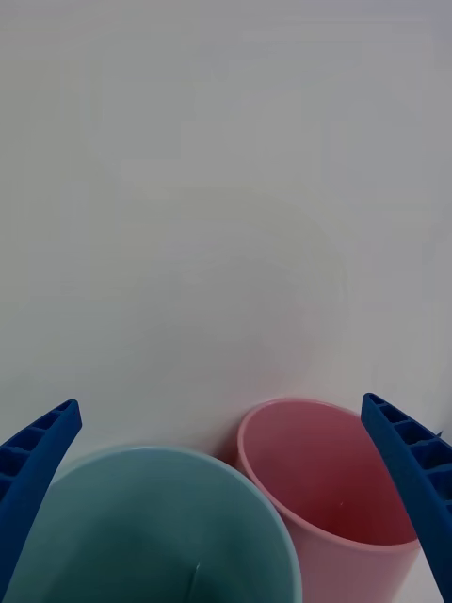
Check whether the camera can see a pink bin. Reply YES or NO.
YES
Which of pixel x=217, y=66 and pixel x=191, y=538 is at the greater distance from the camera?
pixel x=191, y=538
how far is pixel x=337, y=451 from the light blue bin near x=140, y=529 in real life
20.2 cm
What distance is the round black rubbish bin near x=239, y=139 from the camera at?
not visible
